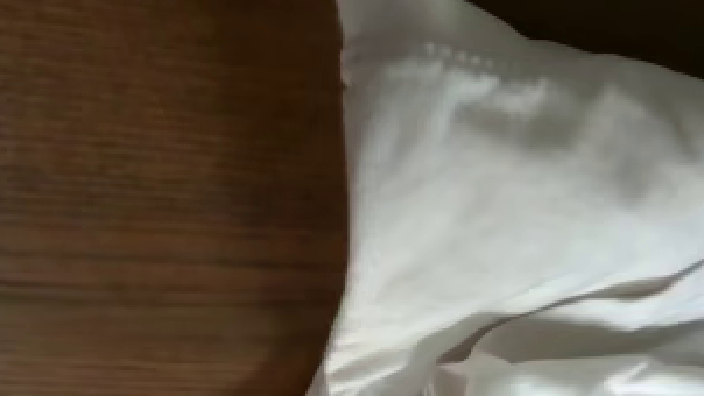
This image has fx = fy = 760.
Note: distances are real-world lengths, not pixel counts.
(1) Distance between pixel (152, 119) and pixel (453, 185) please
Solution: 6.5 centimeters
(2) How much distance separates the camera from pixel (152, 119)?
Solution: 16.2 centimeters
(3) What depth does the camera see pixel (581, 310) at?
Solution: 17.3 centimeters
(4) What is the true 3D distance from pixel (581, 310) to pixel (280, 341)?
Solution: 7.4 centimeters
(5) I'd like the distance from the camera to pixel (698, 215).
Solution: 16.1 centimeters
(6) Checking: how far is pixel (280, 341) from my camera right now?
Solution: 18.9 centimeters
